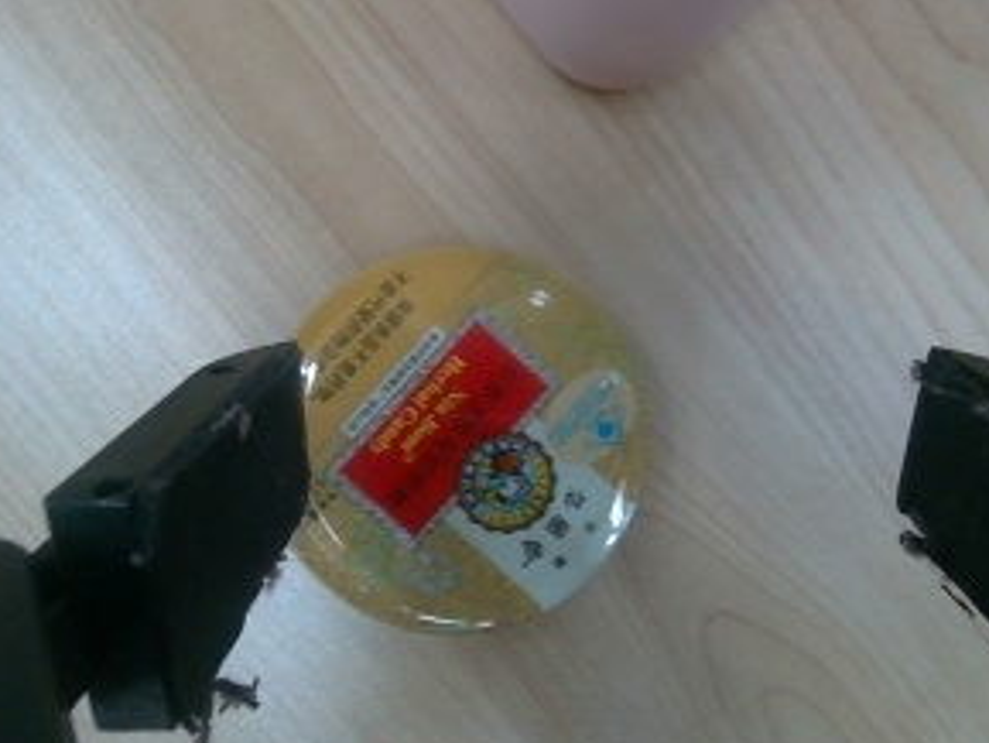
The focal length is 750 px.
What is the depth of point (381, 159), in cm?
15.7
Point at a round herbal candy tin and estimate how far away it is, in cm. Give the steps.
Location: (477, 443)
Edge pixels: (468, 629), (474, 252)
Span in pixels = sqrt((474 - 468)^2 + (629 - 252)^2) = 377 px
True span: about 6.8 cm
Distance from the camera = focal length * true span / span in pixels = 750 * 6.8 / 377 = 13.5 cm
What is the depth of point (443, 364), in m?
0.134
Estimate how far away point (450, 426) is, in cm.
13.4
